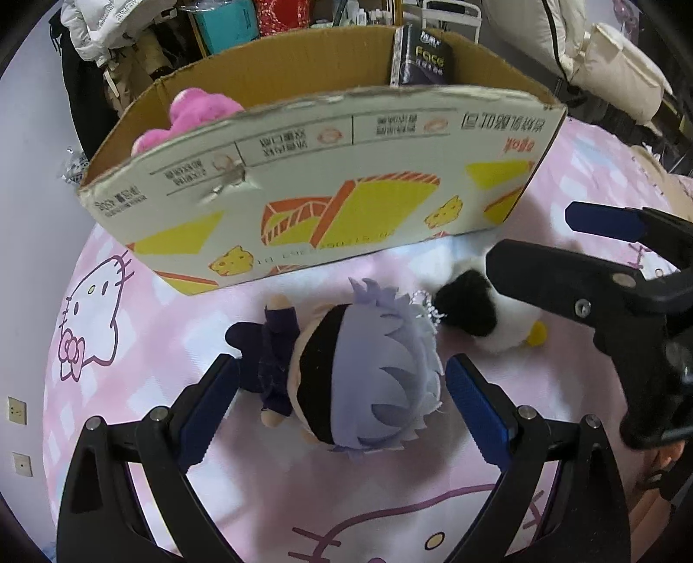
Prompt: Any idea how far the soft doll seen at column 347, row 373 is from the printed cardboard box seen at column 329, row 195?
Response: ~3.0 inches

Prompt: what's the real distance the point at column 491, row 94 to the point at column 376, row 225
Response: ~3.6 inches

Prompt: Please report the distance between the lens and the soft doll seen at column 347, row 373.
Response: ~3.9 inches

